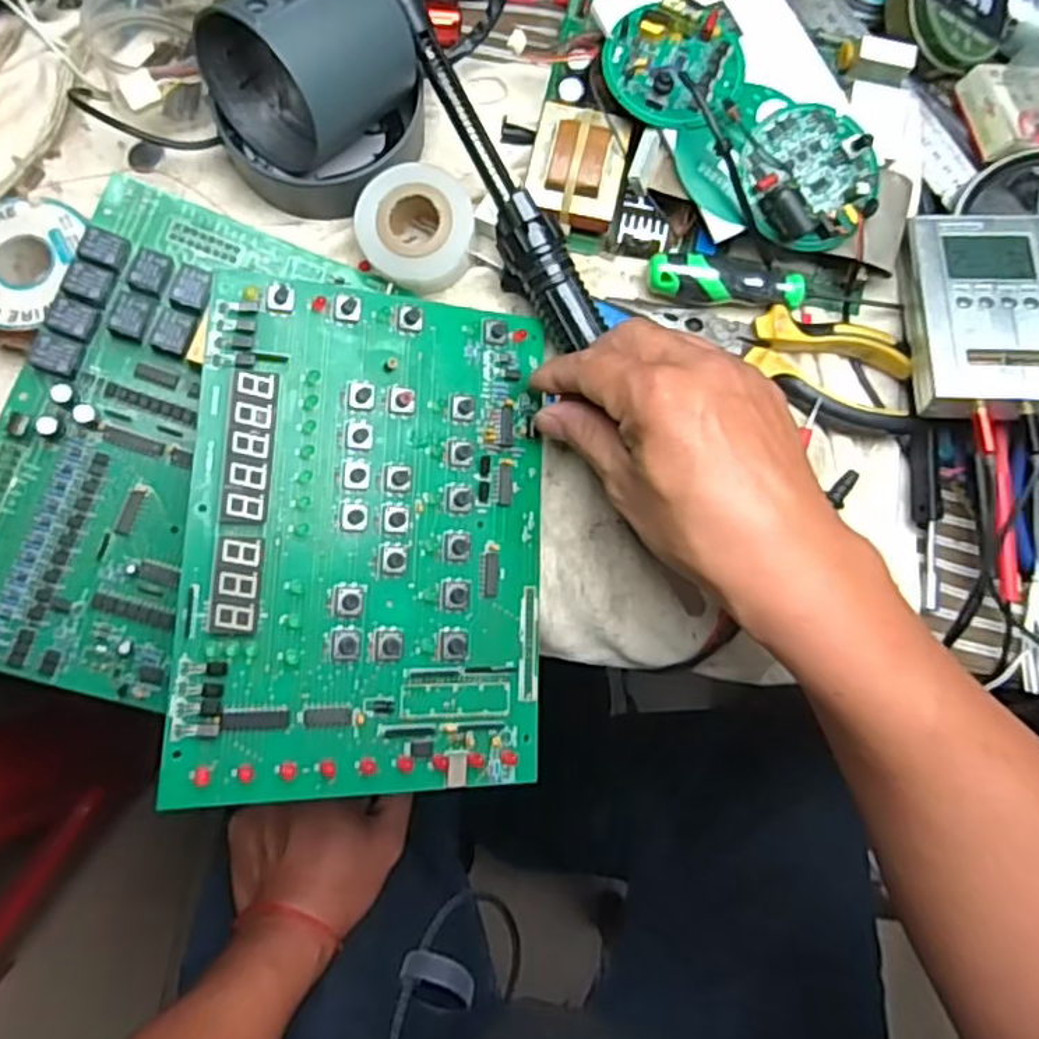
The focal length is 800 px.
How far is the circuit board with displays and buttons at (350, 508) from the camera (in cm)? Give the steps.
Opposite edges: (350, 287), (350, 797)
Real span ~ 22.4 cm
Apparent span = 797 - 287 = 510 px
Depth = focal length * real span / apparent span = 800 * 22.4 / 510 = 35.1 cm
